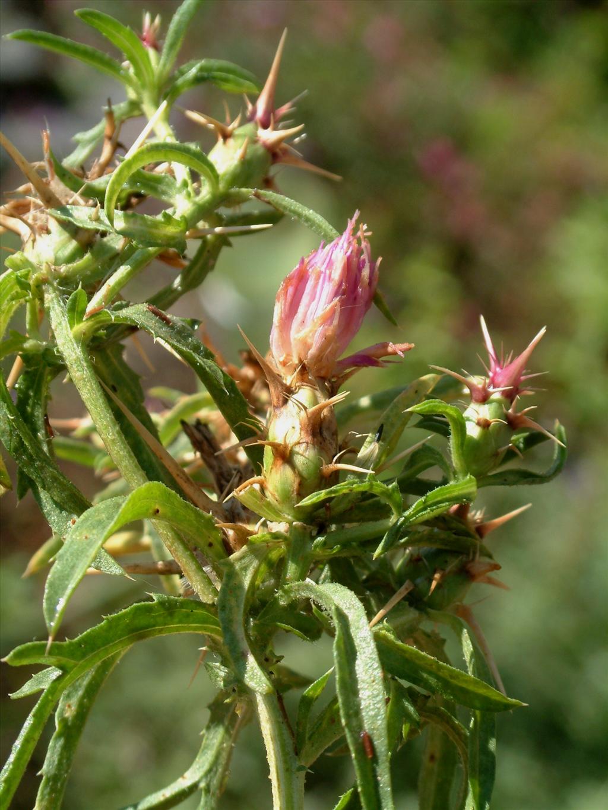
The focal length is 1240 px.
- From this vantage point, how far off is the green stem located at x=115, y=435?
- 10.8 centimetres
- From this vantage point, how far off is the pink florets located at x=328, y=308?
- 10.9 centimetres
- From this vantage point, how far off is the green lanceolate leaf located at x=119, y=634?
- 10.1 centimetres
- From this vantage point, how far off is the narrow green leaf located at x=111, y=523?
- 9.5 centimetres
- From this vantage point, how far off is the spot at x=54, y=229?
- 11.6 centimetres
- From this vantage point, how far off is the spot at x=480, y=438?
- 11.2 centimetres
